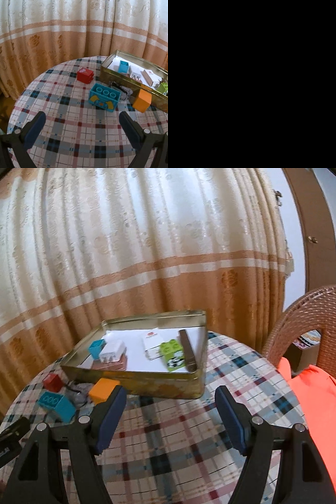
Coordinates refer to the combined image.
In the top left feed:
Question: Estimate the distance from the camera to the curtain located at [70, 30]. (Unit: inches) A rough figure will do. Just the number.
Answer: 18

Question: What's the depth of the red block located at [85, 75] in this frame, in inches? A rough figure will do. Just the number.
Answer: 10

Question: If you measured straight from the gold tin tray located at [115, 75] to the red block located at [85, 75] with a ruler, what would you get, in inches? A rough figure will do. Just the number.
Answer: 3

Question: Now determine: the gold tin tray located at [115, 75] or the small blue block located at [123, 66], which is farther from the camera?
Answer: small blue block

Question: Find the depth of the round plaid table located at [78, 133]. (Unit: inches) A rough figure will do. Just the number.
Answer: 6

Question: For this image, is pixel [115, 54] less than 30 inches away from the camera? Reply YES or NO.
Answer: YES.

